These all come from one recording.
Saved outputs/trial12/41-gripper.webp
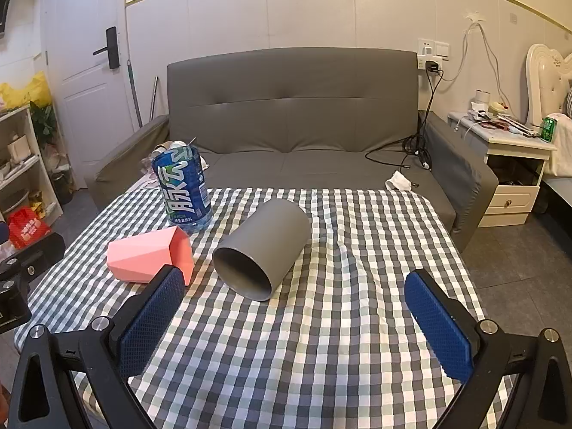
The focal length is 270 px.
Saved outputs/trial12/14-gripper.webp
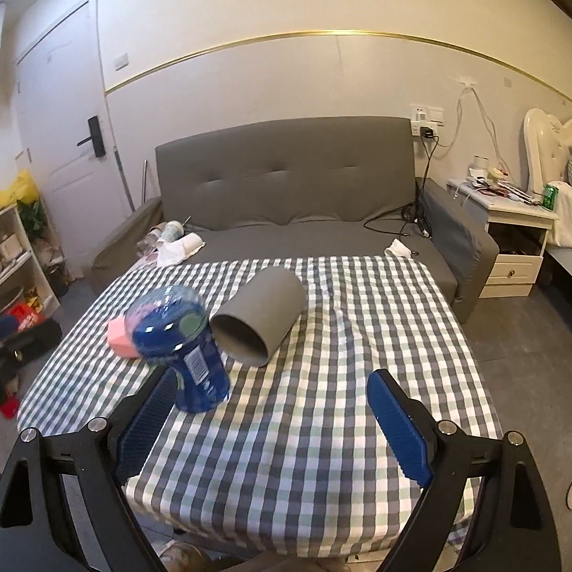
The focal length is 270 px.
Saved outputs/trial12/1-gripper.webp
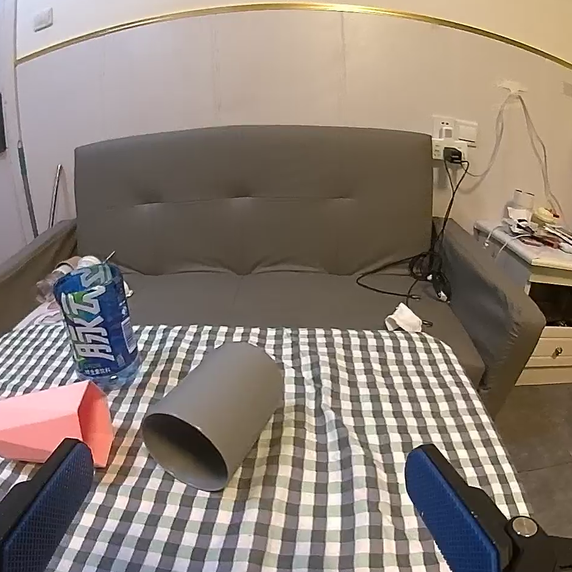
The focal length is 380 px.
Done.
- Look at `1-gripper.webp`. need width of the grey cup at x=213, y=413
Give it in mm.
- The breadth of the grey cup at x=213, y=413 is about 66 millimeters.
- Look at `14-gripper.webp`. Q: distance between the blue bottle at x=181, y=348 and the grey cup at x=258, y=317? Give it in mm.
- In the real scene, the blue bottle at x=181, y=348 and the grey cup at x=258, y=317 are separated by 81 millimeters, point to point.
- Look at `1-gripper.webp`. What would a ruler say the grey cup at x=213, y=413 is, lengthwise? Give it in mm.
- The maximum extent of the grey cup at x=213, y=413 is roughly 116 millimeters.
